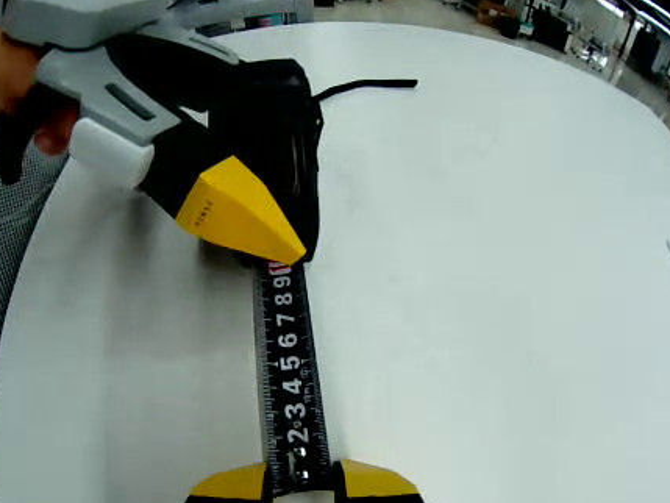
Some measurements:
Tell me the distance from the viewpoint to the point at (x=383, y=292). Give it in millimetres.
155 mm
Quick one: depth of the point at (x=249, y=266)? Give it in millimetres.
159 mm
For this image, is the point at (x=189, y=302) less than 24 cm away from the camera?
yes
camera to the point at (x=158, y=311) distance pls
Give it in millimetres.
146 mm
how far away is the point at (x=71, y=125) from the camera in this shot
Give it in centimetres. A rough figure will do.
9 cm
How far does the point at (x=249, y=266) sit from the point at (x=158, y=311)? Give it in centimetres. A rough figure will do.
5 cm
